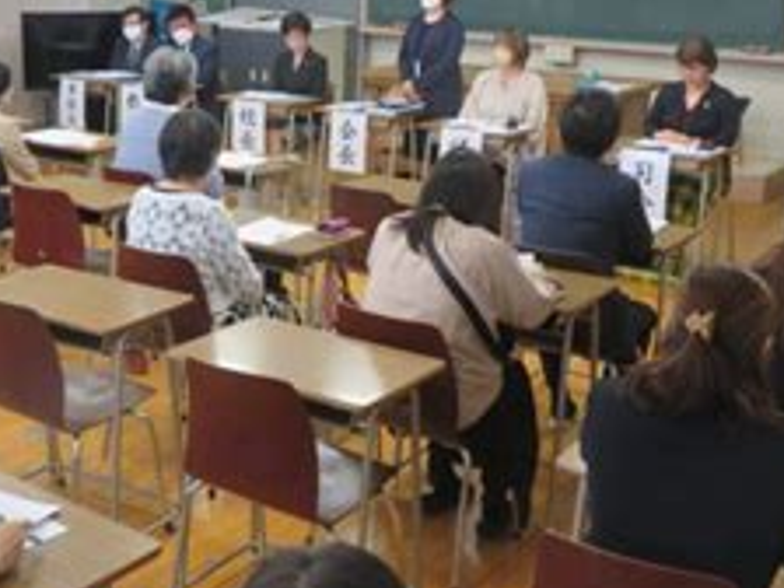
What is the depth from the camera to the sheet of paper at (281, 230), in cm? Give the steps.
Edges: (238, 230), (313, 230)
True span parallel to the image plane ≈ 27.2 cm
Span in pixels = 313 - 238 = 75 px
Focal length ≈ 1150 px
Distance = focal length * true span / span in pixels = 1150 * 27.2 / 75 = 417.1 cm
